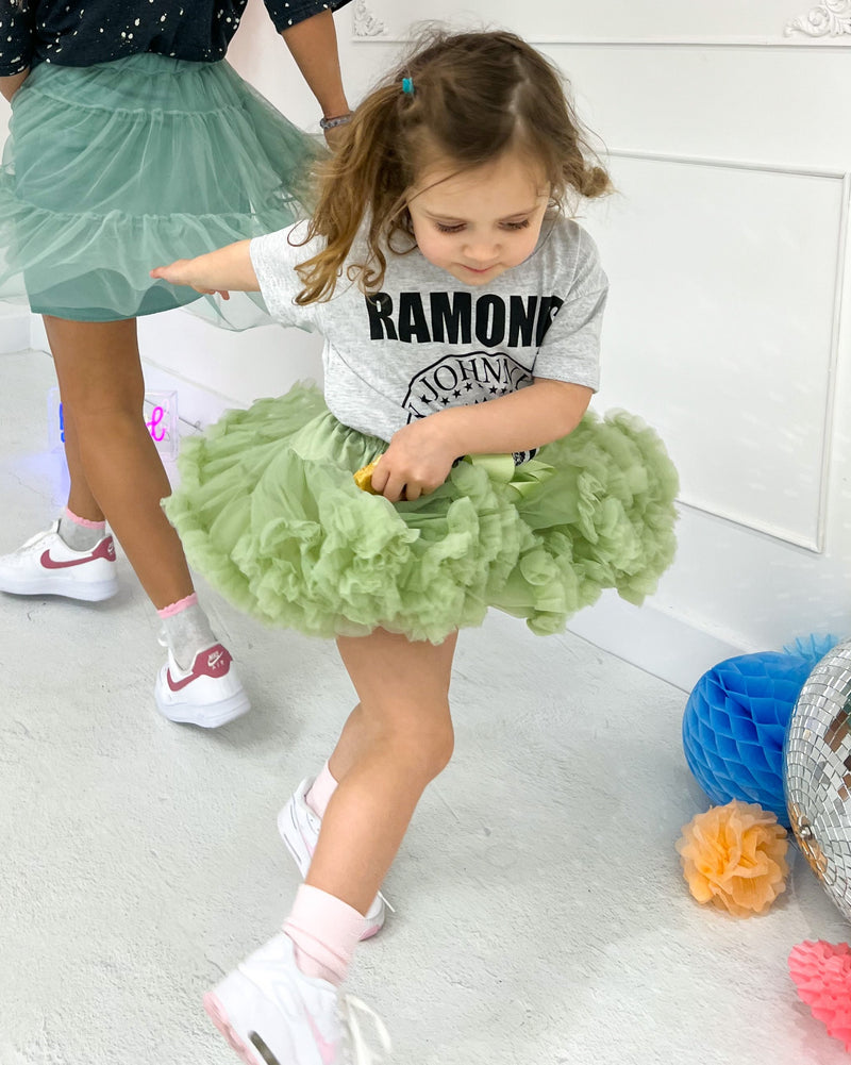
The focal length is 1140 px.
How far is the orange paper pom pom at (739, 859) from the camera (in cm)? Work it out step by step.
Edge pixels: (732, 801), (732, 916)
True span ~ 12.8 cm
Span in the image = 916 - 801 = 115 px
Distance = focal length * true span / span in the image = 1140 * 12.8 / 115 = 126.9 cm
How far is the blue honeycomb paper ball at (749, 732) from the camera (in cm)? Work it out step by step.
Edge pixels: (834, 637), (785, 828)
True span ~ 23.4 cm
Span in the image = sqrt((834 - 785)**2 + (828 - 637)**2) = 197 px
Distance = focal length * true span / span in the image = 1140 * 23.4 / 197 = 135.4 cm
